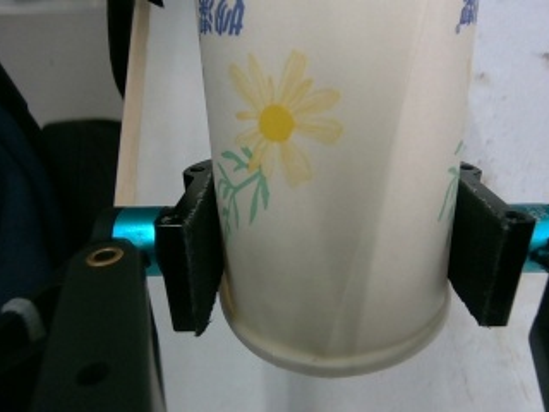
(1) Let me know the depth of pixel column 59, row 81.
Solution: 114.5 cm.
(2) What's the camera depth reading for pixel column 229, row 304?
Solution: 9.9 cm.
(3) What's the distance to pixel column 280, row 48 from the camera position?
Solution: 6.7 cm.
(4) For this image, is pixel column 388, row 351 less than 6.2 cm away from the camera?
Solution: No.
(5) is the camera less than 10 cm away from pixel column 307, row 96
Solution: Yes.
(6) Give an estimate of the distance between pixel column 261, row 275 and pixel column 280, row 48.
Solution: 4.8 cm.
